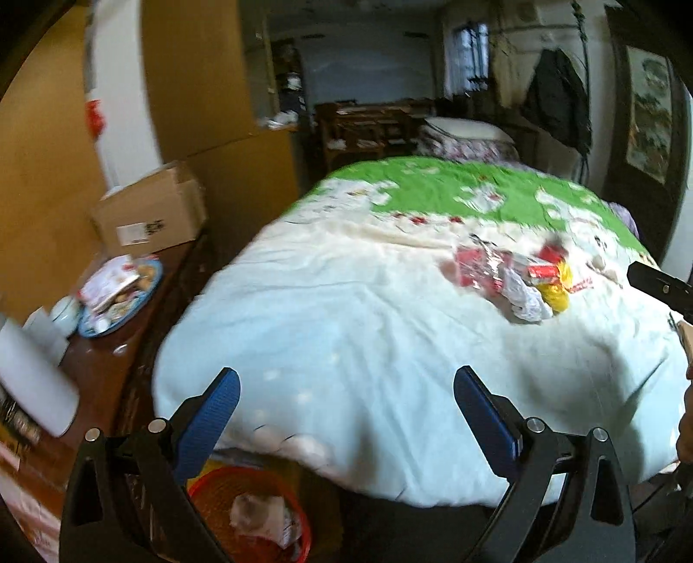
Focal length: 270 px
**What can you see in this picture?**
A bed with a light-coloured cover and a few crumpled wrappers or bags on it fills the middle of a room, with a dark wooden surface holding various items on the left and my gripper's fingers at the bottom.

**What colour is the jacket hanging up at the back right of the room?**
The hanging jacket is black or very dark.

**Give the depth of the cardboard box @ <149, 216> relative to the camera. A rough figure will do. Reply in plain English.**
The camera sees the cardboard box @ <149, 216> at a depth of 0.67 m.

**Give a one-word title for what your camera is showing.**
Bedroom

